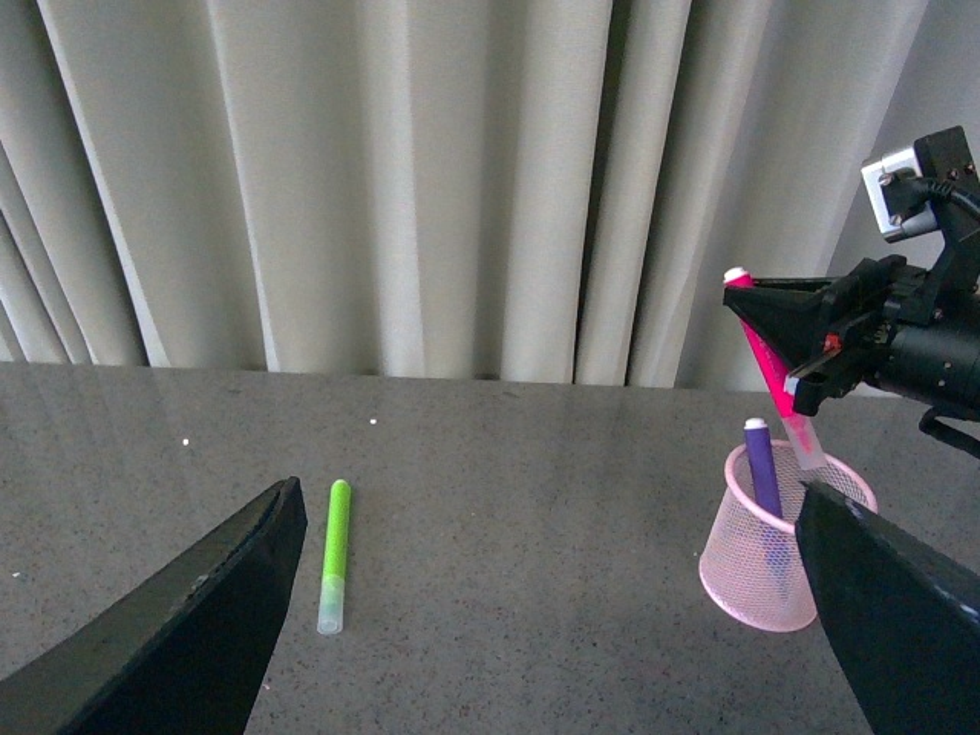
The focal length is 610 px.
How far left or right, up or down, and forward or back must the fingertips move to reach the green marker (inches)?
Left: 4.7 inches, then down: 10.0 inches, then forward: 9.3 inches.
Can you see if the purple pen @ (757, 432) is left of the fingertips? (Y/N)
N.
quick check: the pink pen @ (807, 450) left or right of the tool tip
Right.
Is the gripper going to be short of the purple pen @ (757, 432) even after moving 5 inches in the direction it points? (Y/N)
Y.
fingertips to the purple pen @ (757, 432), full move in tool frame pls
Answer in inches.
Right: 6.5 inches, then down: 6.3 inches, then forward: 9.7 inches.
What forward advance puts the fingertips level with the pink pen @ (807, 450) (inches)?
Approximately 9.3 inches.
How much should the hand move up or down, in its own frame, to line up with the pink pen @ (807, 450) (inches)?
Down: 6.6 inches.
